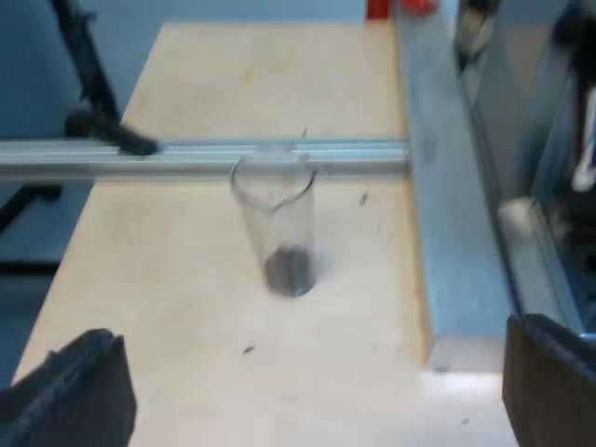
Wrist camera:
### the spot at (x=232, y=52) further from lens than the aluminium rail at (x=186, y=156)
yes

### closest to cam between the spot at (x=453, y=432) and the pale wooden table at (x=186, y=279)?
That's the spot at (x=453, y=432).

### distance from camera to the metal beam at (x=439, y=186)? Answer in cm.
41.5 cm from the camera.

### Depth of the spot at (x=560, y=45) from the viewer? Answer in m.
0.313 m or so.

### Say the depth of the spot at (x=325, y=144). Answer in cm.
Its depth is about 48.5 cm.

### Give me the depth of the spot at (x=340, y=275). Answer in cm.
Estimated at 42.9 cm.

